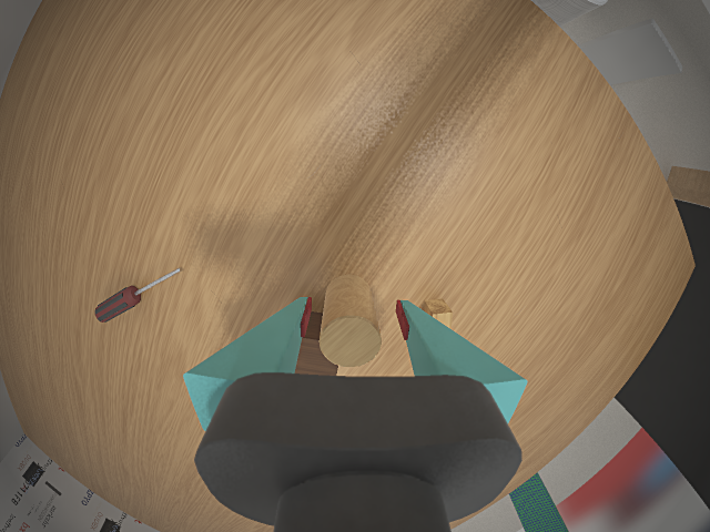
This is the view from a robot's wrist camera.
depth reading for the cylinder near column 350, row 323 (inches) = 7
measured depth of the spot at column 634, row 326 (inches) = 11
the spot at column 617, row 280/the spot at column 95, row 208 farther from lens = spot at column 617, row 280
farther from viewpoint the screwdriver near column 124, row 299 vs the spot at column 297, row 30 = screwdriver near column 124, row 299
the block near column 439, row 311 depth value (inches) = 9
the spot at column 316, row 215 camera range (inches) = 9
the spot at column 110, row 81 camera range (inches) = 7
